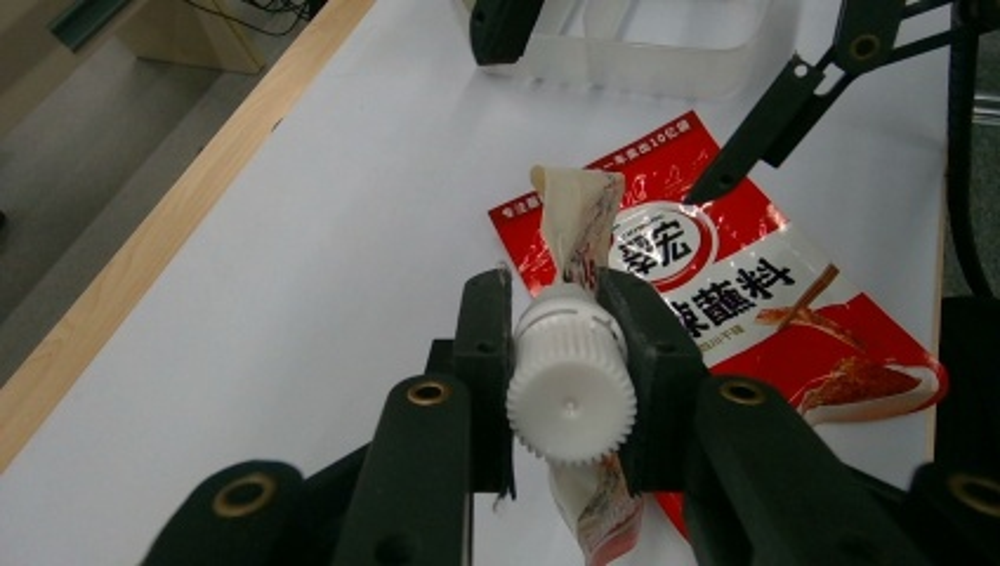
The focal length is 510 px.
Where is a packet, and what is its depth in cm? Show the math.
Position in the image: (781, 324)
Edges: (613, 151), (876, 418)
Size in the image = sqrt((876 - 613)^2 + (418 - 151)^2) = 375 px
Real size: about 21.4 cm
Depth = focal length * real size / size in the image = 510 * 21.4 / 375 = 29.1 cm
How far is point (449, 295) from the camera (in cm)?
33.4
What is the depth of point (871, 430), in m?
0.249
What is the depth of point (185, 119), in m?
1.541
